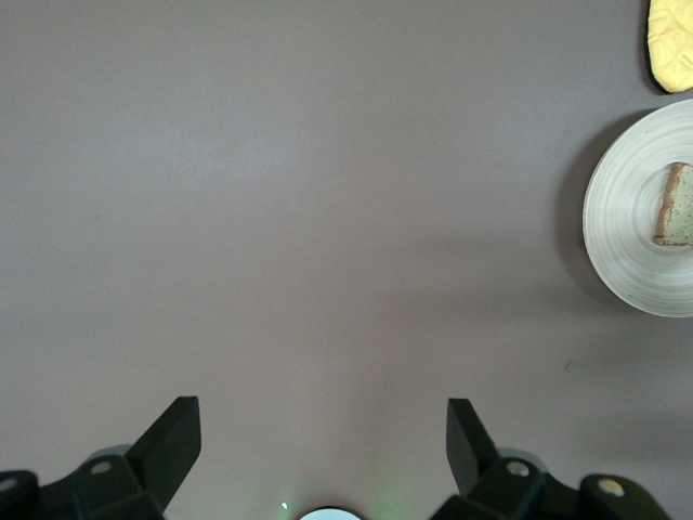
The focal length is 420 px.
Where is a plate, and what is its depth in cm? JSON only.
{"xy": [648, 275], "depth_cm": 60.5}
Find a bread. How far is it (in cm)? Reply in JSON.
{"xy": [675, 222], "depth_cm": 58.3}
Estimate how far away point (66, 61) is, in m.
0.582
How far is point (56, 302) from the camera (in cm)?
64.3
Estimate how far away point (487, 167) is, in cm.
60.4
